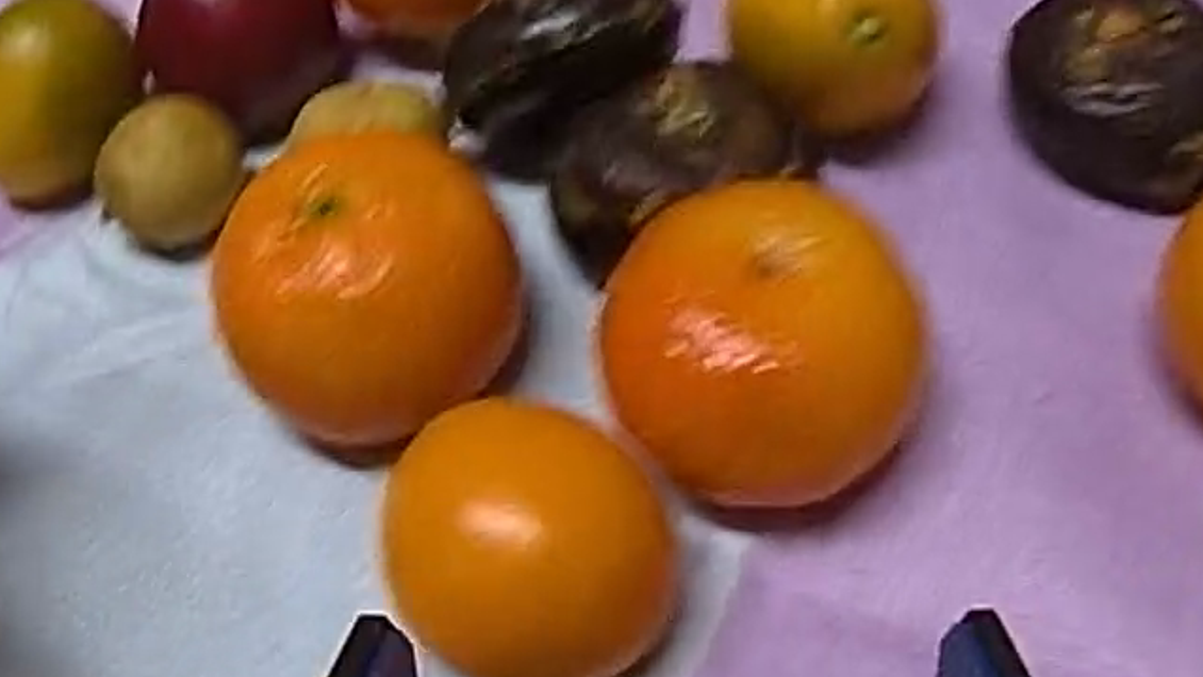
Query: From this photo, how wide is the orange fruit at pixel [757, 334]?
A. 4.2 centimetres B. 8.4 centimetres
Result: A
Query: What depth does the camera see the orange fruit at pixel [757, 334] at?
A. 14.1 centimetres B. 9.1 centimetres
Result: A
